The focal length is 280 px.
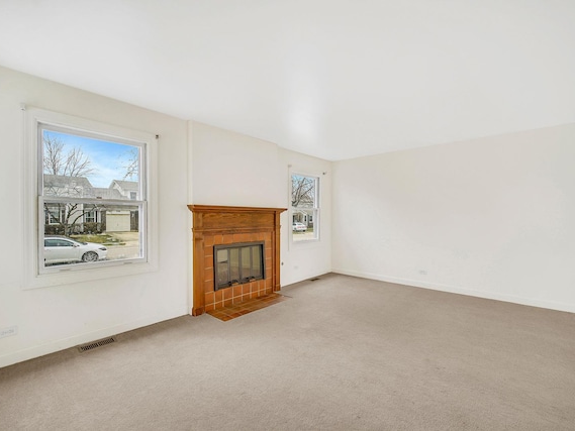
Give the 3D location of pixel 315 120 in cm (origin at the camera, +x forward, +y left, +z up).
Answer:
(367, -38, 125)

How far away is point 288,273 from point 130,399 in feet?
11.3

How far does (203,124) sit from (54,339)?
287cm

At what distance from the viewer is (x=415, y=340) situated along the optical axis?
9.58ft

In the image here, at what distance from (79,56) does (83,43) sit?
0.22 meters

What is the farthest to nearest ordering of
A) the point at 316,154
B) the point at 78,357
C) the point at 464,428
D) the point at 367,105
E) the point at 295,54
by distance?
the point at 316,154, the point at 367,105, the point at 78,357, the point at 295,54, the point at 464,428

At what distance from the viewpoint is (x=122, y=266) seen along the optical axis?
10.2 feet

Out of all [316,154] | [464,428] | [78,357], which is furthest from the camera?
[316,154]

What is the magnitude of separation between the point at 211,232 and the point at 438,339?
2.99m

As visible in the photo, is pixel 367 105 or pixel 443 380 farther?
pixel 367 105

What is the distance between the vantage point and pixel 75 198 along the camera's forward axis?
2.85 metres

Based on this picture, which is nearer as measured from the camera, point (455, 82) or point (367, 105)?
point (455, 82)

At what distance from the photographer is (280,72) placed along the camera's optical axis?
2437 millimetres

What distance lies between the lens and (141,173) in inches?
132

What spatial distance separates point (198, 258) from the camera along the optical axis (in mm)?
3669

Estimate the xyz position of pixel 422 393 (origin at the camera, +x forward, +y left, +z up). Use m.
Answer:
(2.04, -1.00, -1.32)

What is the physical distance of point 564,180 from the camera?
3.76 meters

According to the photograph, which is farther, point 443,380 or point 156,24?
point 443,380

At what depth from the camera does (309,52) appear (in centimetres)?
215

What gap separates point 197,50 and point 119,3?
57 cm

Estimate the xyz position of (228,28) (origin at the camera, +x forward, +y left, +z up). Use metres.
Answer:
(1.89, 0.39, 1.26)

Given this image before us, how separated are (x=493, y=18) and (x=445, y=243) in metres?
3.78

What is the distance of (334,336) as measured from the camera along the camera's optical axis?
3.01m
